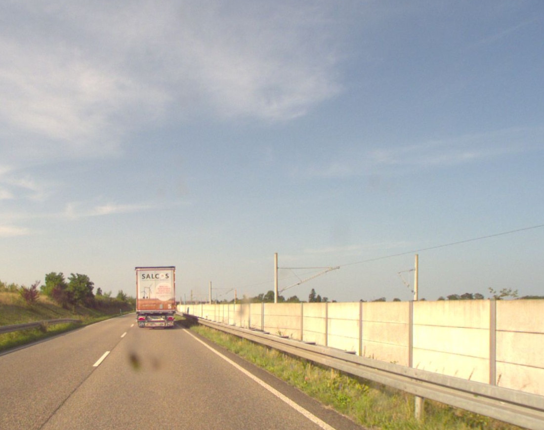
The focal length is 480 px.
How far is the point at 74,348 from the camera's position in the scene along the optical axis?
52.9 ft

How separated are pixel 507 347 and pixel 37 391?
49.7ft

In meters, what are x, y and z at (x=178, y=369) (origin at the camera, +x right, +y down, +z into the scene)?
(-2.19, 3.56, 10.79)

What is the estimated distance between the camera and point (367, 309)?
27.1 m

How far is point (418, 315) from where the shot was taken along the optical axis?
73.5 feet

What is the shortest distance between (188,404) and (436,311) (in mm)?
16209

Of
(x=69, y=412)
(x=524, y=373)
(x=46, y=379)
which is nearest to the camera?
(x=69, y=412)

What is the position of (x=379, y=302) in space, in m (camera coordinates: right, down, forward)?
(5.07, 4.40, 25.82)

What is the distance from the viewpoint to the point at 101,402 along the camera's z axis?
270 inches

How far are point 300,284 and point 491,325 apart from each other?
89.2 feet

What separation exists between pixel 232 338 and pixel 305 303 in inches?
750

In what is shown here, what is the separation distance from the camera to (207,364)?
39.4 feet

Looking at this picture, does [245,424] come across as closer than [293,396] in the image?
Yes

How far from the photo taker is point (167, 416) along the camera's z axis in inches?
240

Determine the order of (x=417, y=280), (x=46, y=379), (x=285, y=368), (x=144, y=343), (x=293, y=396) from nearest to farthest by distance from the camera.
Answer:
(x=293, y=396) < (x=46, y=379) < (x=285, y=368) < (x=144, y=343) < (x=417, y=280)

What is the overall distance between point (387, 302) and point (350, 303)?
422 cm

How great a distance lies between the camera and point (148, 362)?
40.6 ft

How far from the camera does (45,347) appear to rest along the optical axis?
55.5 feet

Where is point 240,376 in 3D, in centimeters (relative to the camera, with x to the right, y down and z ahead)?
(-67, 332, 991)

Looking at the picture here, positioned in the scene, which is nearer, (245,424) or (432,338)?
(245,424)

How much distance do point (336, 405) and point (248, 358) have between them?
6.27 meters

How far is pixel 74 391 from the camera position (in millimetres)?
7670

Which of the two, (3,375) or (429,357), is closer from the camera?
(3,375)
